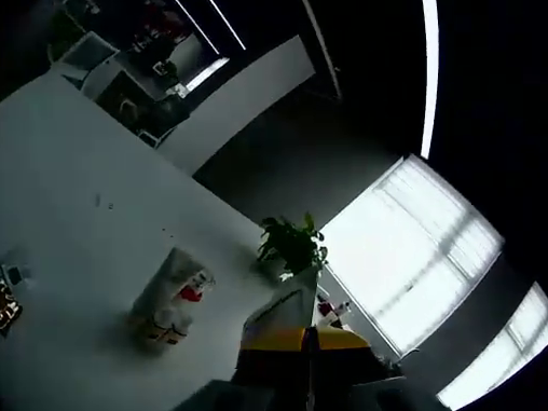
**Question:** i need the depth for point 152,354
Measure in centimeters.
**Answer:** 28.7

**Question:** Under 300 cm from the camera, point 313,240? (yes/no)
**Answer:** Yes

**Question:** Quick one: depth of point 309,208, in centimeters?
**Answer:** 277.2

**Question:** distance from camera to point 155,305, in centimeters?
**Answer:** 30.1

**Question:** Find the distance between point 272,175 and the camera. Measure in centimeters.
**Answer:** 314.9

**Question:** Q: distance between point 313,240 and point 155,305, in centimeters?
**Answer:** 96.5

